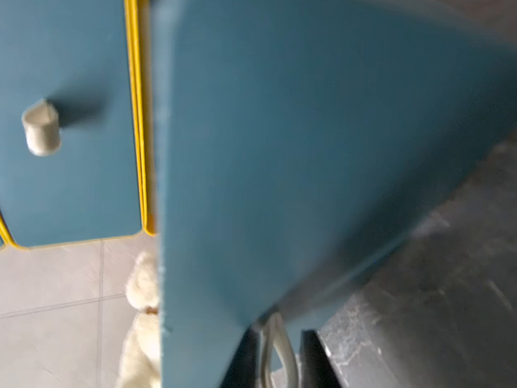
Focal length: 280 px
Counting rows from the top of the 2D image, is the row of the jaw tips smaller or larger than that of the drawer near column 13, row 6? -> larger
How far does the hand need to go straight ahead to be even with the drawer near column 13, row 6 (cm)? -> approximately 5.3 cm
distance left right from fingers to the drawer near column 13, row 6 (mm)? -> 98 mm left
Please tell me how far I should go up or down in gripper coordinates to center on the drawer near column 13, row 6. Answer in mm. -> 97 mm up
